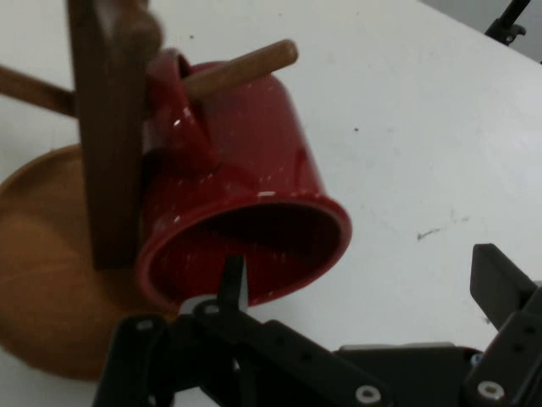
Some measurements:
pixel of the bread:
no bread visible
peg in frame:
yes
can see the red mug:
yes
